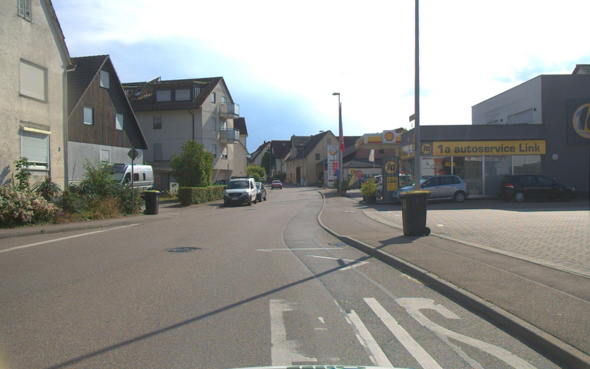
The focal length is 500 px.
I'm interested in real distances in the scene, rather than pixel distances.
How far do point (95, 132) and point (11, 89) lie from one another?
16.7 meters

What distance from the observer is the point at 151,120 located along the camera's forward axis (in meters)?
52.4

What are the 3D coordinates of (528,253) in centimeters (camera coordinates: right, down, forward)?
(419, 125, 907)

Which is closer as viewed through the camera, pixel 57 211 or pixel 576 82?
pixel 57 211

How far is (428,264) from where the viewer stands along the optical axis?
8232 mm

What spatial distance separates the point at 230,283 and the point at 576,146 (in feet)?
92.1

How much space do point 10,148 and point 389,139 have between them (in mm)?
35030

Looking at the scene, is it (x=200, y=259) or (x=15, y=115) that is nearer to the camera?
(x=200, y=259)

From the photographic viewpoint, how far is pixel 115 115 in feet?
123

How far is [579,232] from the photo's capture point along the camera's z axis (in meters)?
11.3

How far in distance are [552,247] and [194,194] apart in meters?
24.3

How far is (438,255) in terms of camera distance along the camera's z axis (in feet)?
29.5

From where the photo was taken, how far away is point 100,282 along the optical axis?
7501 millimetres

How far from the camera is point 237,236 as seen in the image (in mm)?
13660

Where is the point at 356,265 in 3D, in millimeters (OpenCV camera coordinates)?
(1025, 1430, 8916)

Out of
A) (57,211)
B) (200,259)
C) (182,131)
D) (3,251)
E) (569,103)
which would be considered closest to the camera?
(200,259)

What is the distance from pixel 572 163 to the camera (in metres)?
29.2

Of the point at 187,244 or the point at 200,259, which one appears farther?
the point at 187,244

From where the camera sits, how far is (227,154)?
57789 mm

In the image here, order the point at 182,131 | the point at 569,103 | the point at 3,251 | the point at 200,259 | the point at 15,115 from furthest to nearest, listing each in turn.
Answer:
1. the point at 182,131
2. the point at 569,103
3. the point at 15,115
4. the point at 3,251
5. the point at 200,259

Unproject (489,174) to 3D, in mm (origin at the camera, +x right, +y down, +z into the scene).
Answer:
(11025, -381, 28874)

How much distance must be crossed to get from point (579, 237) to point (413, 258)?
4229 millimetres

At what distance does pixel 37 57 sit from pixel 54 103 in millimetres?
2028
